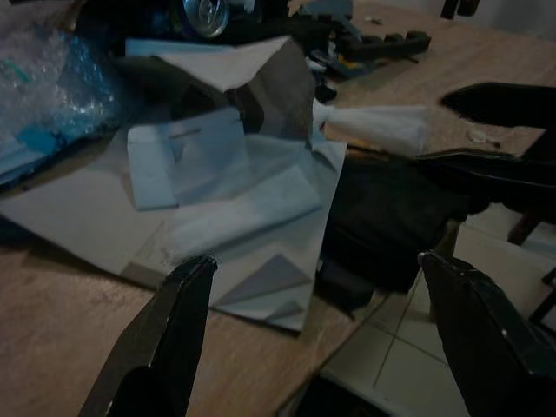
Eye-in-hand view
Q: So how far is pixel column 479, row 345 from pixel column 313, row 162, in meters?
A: My estimate is 0.191 m.
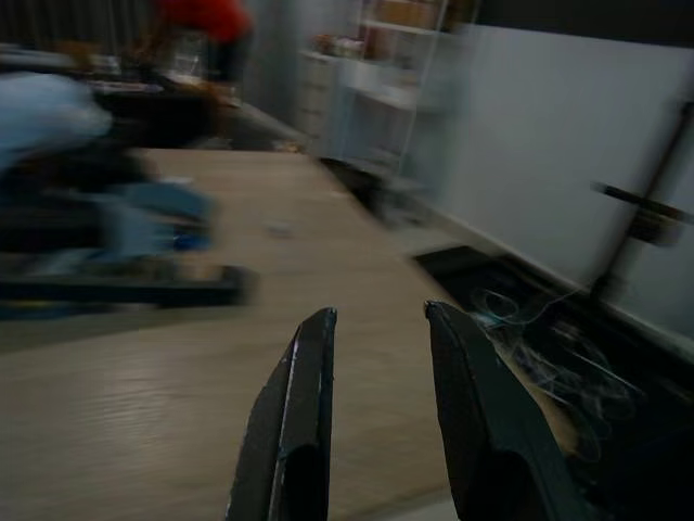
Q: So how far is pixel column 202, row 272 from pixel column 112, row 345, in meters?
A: My estimate is 0.098 m.
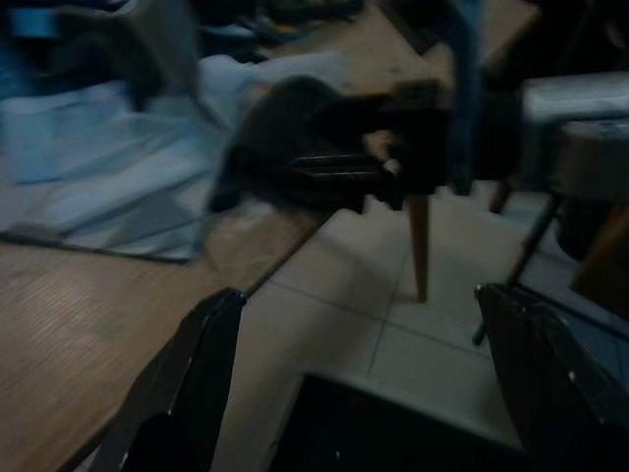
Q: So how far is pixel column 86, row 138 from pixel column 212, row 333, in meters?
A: My estimate is 0.242 m.
